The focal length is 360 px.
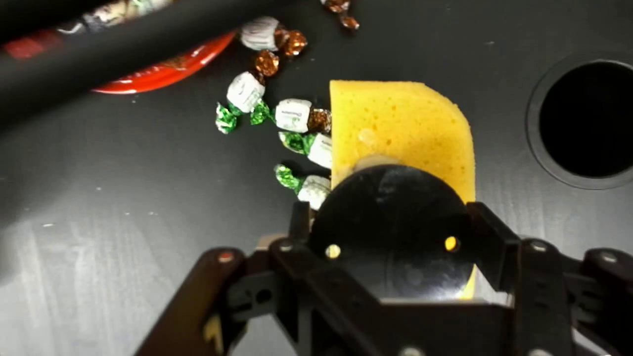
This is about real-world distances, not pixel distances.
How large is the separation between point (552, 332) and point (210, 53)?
0.679ft

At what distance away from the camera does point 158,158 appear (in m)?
0.25

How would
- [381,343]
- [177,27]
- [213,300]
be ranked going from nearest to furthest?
[381,343], [213,300], [177,27]

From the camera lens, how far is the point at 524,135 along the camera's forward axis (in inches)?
9.23

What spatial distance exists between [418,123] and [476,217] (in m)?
0.05

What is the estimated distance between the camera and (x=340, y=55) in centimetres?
23.6

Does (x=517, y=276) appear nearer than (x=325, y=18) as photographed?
Yes

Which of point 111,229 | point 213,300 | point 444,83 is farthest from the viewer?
point 111,229

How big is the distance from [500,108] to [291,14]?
0.15 meters

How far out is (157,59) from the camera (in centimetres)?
19.8

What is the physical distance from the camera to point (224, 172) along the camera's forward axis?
248 millimetres

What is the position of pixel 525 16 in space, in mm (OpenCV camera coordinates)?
(129, -102, 227)

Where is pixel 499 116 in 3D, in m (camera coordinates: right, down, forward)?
(0.116, -0.040, 0.234)

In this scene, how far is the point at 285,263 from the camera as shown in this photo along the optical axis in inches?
4.32

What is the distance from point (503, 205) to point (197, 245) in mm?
210

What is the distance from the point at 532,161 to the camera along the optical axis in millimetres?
236

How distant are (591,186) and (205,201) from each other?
255 mm

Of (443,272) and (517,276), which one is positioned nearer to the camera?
(517,276)

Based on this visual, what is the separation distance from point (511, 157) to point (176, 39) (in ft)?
0.70

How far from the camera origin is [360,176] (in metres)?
0.14

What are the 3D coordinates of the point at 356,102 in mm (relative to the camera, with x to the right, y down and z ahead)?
(17, -35, 167)

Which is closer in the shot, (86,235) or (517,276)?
(517,276)

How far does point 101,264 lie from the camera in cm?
26.1
